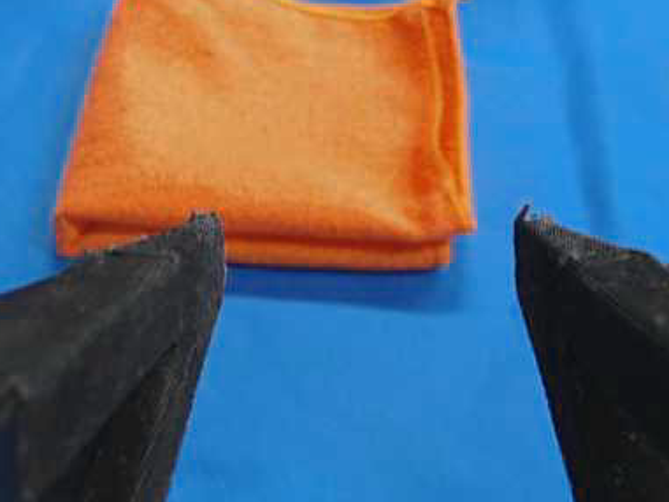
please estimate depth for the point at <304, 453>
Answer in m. 0.354 m.
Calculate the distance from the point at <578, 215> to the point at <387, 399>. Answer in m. 0.118 m.
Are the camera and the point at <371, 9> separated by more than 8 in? Yes.
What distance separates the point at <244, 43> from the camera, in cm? 46.3 cm.
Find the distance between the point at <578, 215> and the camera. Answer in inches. 17.0 in.
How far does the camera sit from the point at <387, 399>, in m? 0.370 m.
